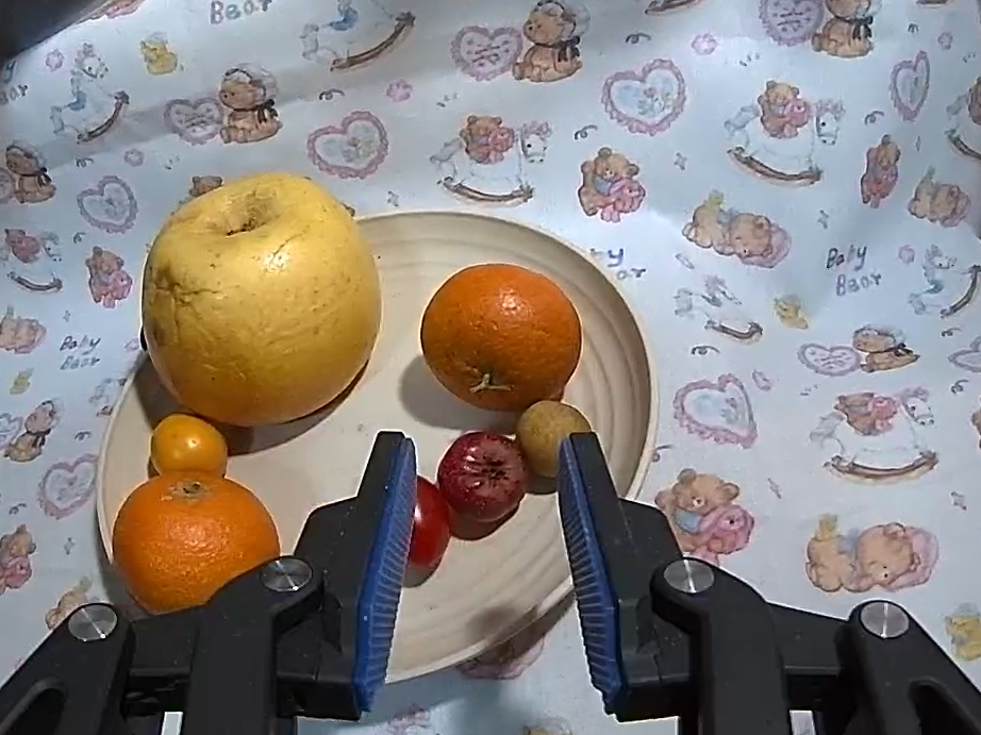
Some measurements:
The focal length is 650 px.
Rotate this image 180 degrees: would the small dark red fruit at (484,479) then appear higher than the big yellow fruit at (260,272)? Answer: Yes
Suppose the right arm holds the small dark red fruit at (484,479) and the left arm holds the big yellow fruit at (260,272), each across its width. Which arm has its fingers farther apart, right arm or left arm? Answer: Left arm
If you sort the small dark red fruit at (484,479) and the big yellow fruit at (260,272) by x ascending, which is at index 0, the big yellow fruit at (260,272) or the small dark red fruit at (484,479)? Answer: The big yellow fruit
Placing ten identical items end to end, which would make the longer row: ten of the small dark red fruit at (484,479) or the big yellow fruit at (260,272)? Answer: The big yellow fruit
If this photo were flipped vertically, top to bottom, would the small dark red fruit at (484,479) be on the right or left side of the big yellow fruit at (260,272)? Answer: Right
